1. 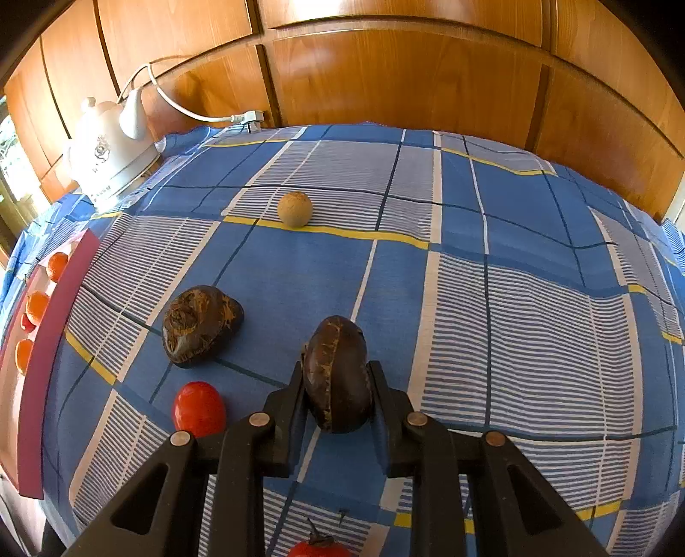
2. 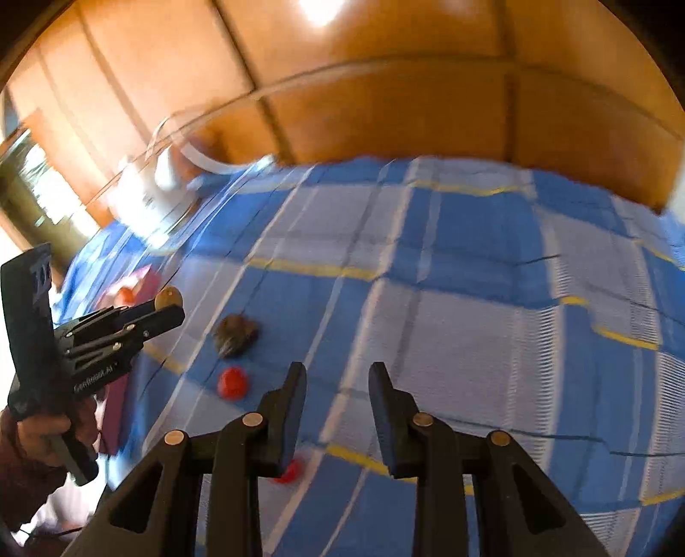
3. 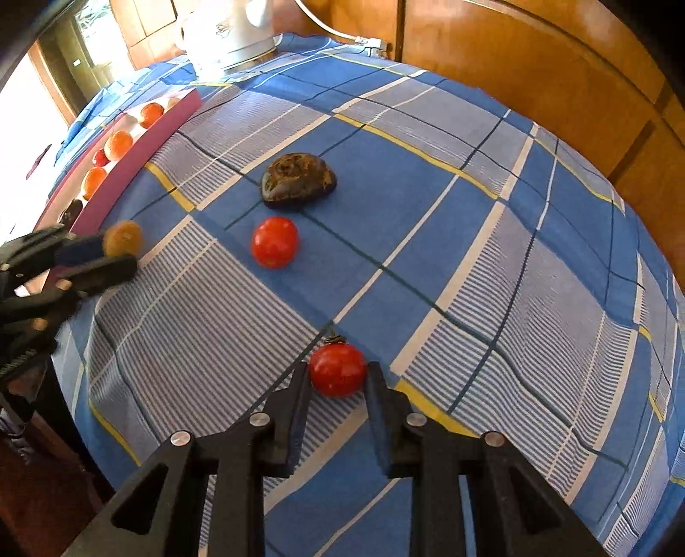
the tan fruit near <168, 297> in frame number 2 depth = 19 cm
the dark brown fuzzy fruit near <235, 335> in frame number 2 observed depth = 23 cm
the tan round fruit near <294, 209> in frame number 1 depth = 17 cm
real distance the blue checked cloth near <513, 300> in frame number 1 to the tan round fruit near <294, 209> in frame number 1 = 16 cm
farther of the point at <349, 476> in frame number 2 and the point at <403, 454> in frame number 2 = the point at <349, 476> in frame number 2
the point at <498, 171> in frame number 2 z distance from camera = 28 cm
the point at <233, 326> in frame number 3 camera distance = 14 cm
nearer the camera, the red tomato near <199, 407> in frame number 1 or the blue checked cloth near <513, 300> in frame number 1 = the red tomato
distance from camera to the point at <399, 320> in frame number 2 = 22 cm
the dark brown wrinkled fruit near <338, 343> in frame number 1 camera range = 9 cm
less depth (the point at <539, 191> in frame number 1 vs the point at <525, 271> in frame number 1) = the point at <525, 271> in frame number 1
